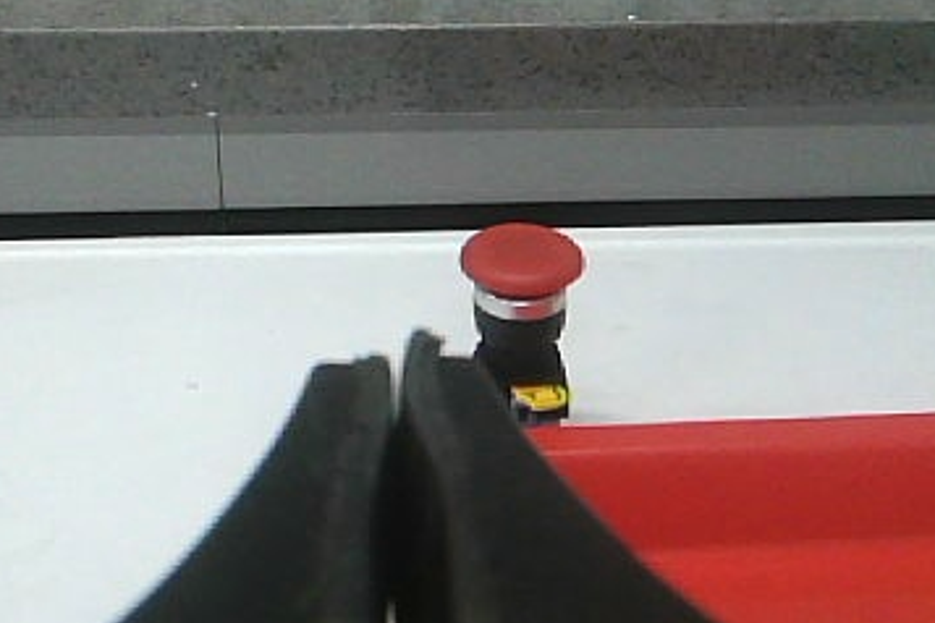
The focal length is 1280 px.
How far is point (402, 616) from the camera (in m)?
0.103
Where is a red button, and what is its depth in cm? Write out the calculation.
Position in the image: (514, 257)
Edges: (462, 260), (582, 260)
Apparent span = 582 - 462 = 120 px
True span ≈ 3.7 cm
Distance = focal length · true span / apparent span = 1280 · 3.7 / 120 = 39.5 cm
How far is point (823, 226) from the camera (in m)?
0.580
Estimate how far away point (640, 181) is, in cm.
58.2
